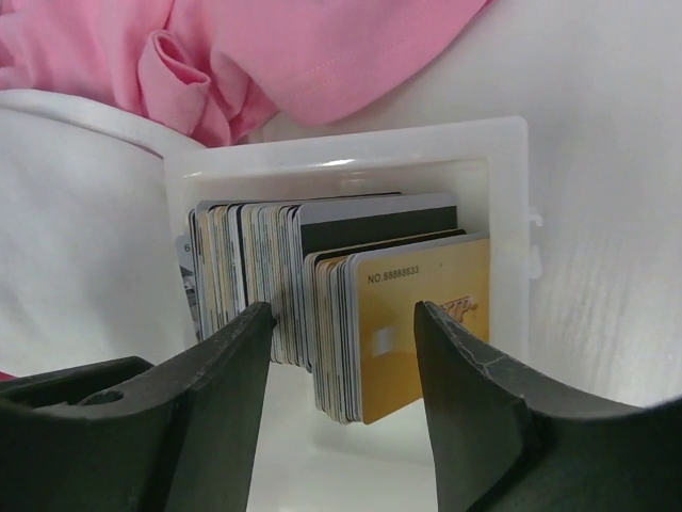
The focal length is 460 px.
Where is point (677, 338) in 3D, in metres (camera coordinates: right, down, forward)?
(0.136, 0.033, 0.182)

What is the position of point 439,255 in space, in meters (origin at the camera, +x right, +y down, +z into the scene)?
(0.036, 0.000, 0.168)

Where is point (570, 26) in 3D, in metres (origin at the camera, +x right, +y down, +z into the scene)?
(0.091, -0.091, 0.180)

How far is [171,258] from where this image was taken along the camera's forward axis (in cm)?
21.9

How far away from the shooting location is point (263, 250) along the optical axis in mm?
153

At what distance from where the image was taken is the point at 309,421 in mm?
250

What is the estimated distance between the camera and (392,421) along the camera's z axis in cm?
23.2

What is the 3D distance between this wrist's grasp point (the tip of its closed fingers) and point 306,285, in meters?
0.014

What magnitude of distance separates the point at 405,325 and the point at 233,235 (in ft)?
0.217

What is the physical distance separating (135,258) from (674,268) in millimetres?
231

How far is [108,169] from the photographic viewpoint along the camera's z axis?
216 mm

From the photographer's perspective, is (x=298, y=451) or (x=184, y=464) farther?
(x=298, y=451)

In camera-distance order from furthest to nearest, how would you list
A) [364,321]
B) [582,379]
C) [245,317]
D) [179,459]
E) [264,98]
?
[264,98]
[582,379]
[364,321]
[245,317]
[179,459]

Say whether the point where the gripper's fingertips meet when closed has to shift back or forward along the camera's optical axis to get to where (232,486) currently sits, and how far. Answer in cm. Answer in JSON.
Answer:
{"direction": "back", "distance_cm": 5.1}

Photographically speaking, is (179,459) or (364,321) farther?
(364,321)

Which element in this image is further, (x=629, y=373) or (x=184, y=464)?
(x=629, y=373)

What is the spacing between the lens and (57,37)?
229 millimetres

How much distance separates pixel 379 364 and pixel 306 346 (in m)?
0.025

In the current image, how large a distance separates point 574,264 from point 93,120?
0.227m

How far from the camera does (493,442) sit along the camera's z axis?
0.069m

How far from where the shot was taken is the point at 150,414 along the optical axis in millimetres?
61

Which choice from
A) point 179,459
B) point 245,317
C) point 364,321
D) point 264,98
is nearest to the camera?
point 179,459

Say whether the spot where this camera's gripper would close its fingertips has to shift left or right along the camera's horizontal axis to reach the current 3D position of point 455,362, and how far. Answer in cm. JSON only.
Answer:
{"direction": "right", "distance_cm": 2.3}

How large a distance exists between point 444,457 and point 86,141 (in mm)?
207

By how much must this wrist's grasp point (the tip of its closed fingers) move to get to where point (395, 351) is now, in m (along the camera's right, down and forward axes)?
(0.018, 0.015, 0.006)

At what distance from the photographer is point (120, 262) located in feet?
0.707

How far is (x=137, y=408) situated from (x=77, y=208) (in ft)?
0.588
